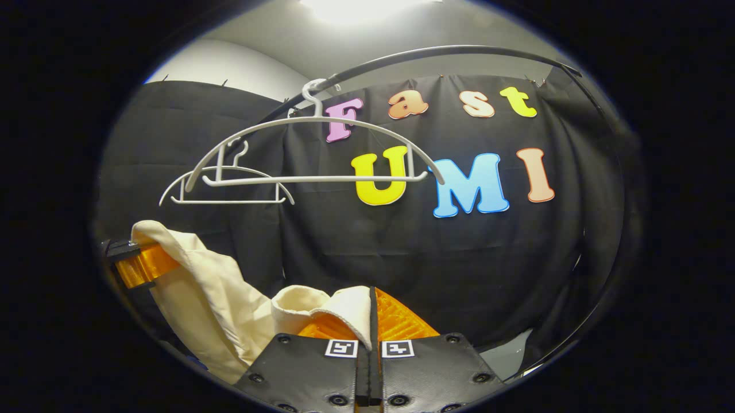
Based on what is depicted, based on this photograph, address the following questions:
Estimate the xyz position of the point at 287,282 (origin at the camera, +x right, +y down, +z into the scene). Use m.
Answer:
(-0.482, 0.481, 0.929)

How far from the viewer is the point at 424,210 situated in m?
0.742

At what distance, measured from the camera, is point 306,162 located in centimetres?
99.4

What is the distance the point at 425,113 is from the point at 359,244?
81.5cm

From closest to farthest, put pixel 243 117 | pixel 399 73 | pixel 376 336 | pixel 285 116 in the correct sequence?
1. pixel 376 336
2. pixel 243 117
3. pixel 285 116
4. pixel 399 73

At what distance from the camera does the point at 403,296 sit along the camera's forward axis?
720 mm

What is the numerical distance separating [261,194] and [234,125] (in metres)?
0.524

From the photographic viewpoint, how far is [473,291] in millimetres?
620

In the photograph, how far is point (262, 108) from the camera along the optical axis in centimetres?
92.0

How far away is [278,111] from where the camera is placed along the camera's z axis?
0.260 meters

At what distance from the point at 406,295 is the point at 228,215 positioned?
94.3cm

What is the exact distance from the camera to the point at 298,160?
3.231 feet

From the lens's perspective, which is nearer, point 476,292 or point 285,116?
point 476,292

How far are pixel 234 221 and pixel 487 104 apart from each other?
146.8cm

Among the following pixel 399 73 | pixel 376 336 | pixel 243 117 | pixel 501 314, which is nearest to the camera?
pixel 376 336

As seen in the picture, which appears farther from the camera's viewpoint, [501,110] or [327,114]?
[327,114]

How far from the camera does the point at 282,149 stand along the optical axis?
106.2 cm

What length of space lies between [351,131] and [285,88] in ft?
5.905

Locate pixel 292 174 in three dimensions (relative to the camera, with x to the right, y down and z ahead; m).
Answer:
(-0.443, -0.242, 0.976)

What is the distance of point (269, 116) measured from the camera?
0.910ft

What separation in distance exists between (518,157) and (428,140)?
1.472ft

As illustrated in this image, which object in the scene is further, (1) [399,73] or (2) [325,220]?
(1) [399,73]

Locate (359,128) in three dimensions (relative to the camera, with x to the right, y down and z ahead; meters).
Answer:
(-0.052, -0.519, 0.925)
